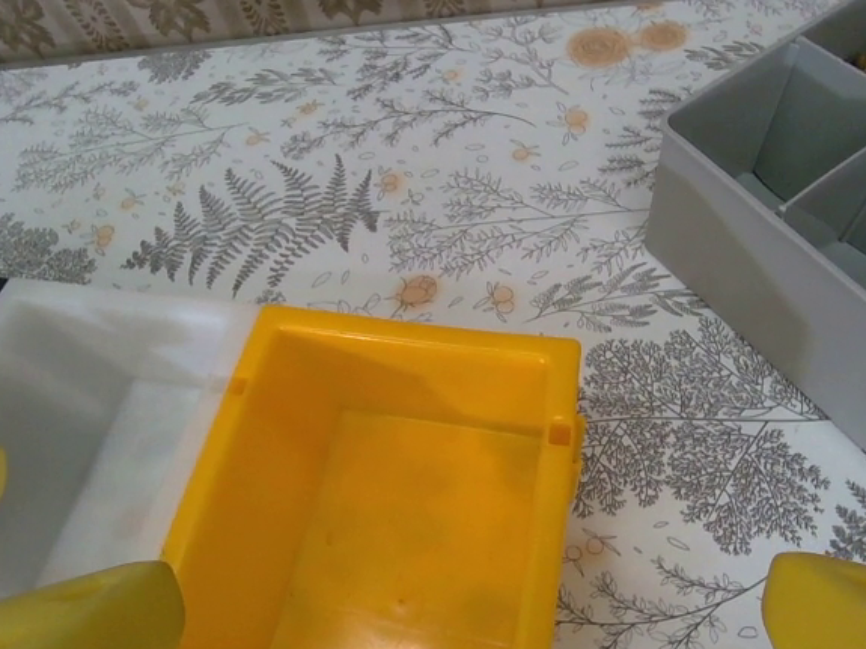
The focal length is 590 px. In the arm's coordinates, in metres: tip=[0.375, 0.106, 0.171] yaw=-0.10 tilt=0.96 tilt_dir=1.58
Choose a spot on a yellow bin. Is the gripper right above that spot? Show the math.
Yellow bin: pixel (402, 527)
Where the gripper would land: (514, 629)
Gap right in the image ≈ -0.051 m
Gap up in the image ≈ 0.046 m
Image right, in the arm's axes = (cos(yaw), sin(yaw)) = (cos(-0.10), sin(-0.10)) = (0.995, -0.100)
Image up, in the arm's axes = (-sin(yaw), cos(yaw)) = (0.100, 0.995)
Move = gap right × image right + gap up × image up = -0.051 × (0.995, -0.100) + 0.046 × (0.100, 0.995) = (-0.046, 0.051) m
Target = tip + move = (0.375, 0.106) + (-0.046, 0.051) = (0.329, 0.157) m
Distance to move = √((-0.046)² + 0.051²) = 0.069 m
Lined up (within 0.02 m)? 0.069 ≥ 0.02, so no
